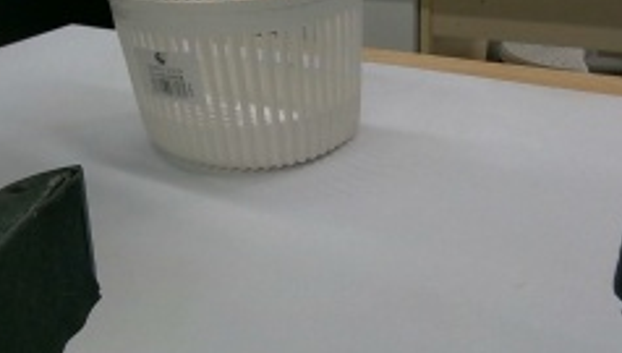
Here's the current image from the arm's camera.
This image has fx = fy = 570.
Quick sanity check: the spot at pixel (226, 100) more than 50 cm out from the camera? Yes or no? No
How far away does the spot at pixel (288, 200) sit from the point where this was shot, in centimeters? Roughly 30.2 cm
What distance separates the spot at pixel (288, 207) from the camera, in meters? Roughly 0.295 m
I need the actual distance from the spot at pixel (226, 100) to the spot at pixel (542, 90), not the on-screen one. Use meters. Roughly 0.237 m
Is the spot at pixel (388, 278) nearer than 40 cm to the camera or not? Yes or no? Yes
